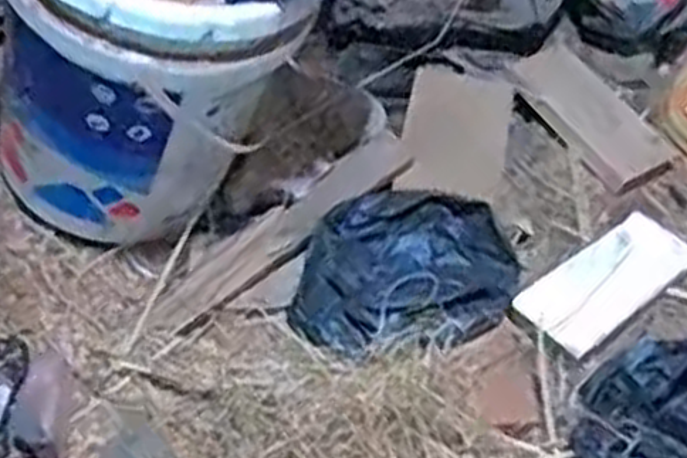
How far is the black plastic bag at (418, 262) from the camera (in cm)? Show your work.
Endpoints: (300, 274), (520, 274)
Physical size: about 23.2 cm
Size in the image = 520 - 300 = 220 px
Focal length: about 1070 px
Distance = focal length * physical size / size in the image = 1070 * 23.2 / 220 = 112.8 cm
